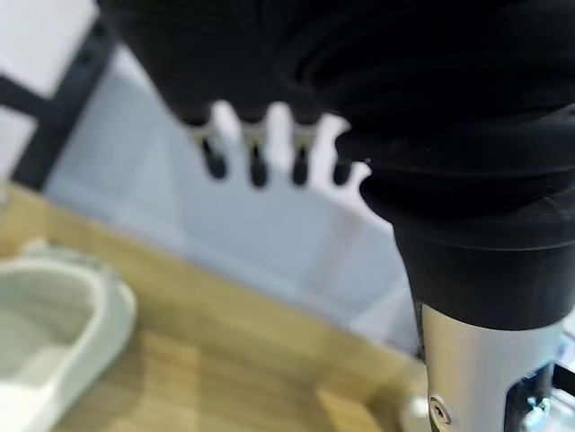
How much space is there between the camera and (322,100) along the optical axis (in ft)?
0.227

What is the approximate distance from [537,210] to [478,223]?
1.2 cm

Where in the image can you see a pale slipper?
(45,315)

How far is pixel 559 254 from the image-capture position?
72 millimetres

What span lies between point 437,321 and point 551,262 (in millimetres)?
36

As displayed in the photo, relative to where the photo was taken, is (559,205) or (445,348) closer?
(559,205)

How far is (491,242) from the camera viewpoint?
63 millimetres

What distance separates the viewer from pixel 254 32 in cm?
6.4

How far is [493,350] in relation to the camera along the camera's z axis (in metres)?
0.085

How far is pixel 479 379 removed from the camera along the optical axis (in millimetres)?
93

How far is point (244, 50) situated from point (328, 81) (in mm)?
23

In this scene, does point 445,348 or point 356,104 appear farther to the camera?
point 445,348

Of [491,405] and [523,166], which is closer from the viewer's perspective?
[523,166]

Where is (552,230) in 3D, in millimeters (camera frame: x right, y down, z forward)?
(56, 0, 61)

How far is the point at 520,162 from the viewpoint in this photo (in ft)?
0.176

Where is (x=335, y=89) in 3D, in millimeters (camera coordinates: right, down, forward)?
(10, -32, 64)

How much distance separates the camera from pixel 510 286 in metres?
0.075
